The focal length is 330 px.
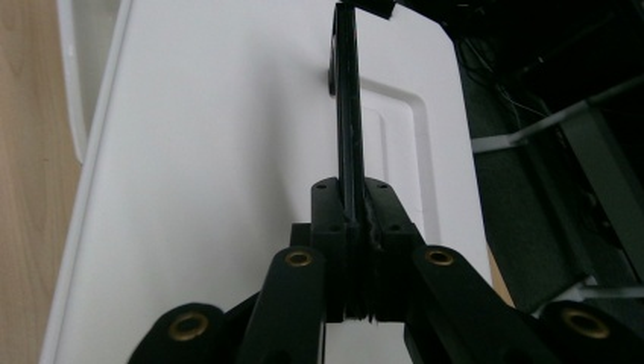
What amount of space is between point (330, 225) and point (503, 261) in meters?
1.503

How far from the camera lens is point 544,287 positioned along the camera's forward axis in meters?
1.406

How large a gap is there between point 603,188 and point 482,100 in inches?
24.77

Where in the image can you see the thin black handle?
(347, 99)

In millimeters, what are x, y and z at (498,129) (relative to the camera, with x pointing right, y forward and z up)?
(870, 1612, 256)

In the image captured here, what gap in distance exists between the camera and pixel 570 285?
1483mm

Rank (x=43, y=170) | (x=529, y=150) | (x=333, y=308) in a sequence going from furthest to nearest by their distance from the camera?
(x=529, y=150) → (x=43, y=170) → (x=333, y=308)

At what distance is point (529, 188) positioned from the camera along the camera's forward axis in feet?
5.141

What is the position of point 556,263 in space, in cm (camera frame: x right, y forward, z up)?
(107.0, 149.0, -37.1)

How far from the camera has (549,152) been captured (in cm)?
173.6

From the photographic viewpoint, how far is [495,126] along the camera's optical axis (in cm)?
160.6

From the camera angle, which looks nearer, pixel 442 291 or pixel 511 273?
pixel 442 291

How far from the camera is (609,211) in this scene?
1.315 metres

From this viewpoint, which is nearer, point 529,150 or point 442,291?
point 442,291

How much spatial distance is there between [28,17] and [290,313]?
410 mm

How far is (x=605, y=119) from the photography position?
1.320 m

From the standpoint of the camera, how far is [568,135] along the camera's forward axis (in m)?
1.395

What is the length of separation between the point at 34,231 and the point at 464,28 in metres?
1.862
